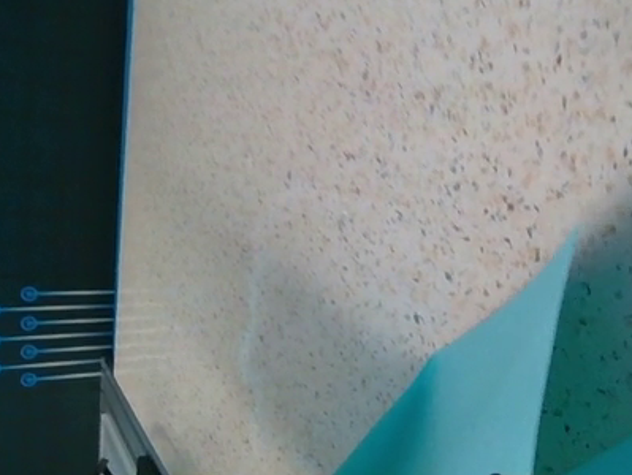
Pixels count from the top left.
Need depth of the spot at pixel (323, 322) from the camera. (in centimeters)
About 32.6 centimeters.
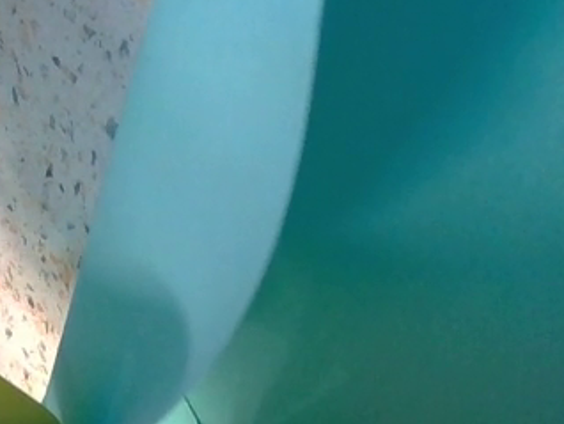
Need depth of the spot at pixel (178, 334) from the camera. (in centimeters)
About 9.3 centimeters.
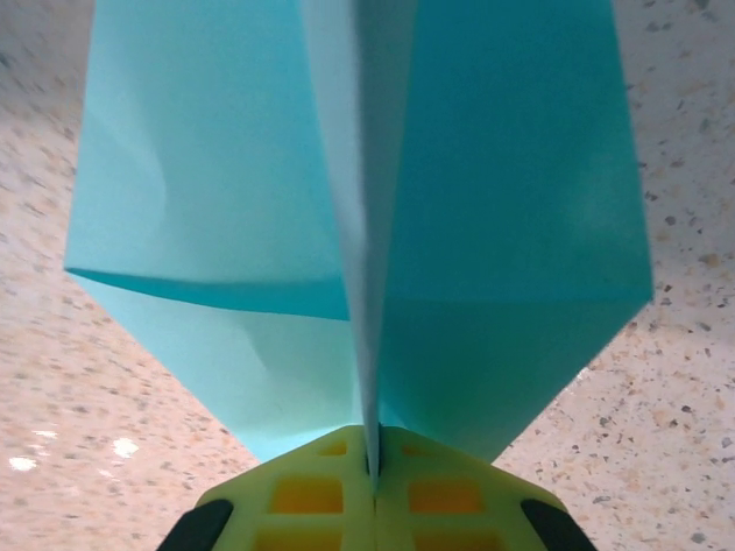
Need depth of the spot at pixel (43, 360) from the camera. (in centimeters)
About 17.8 centimeters.
